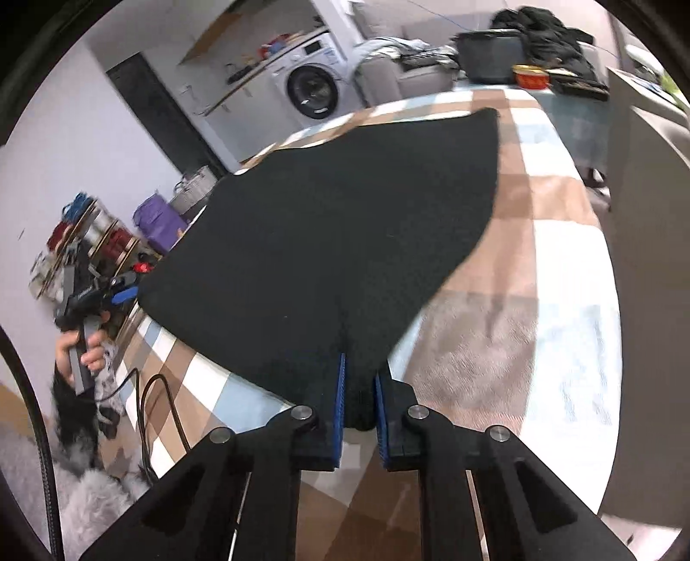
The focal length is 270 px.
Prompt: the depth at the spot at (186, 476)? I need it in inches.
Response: Maybe 1.9 in.

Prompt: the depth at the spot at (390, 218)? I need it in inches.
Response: Maybe 7.6 in.

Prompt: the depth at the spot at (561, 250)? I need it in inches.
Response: Maybe 4.8 in.

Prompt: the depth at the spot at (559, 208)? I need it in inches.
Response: Maybe 5.4 in.

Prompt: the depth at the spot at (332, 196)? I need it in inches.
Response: Maybe 9.3 in.

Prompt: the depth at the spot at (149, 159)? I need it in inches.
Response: Maybe 54.8 in.

